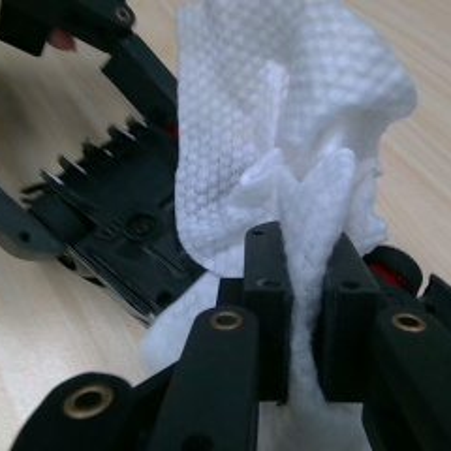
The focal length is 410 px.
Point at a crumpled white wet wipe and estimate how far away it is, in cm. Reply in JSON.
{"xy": [280, 141], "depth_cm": 9.8}
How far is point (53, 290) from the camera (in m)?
0.150
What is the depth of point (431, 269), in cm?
16.2
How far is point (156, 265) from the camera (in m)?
0.109
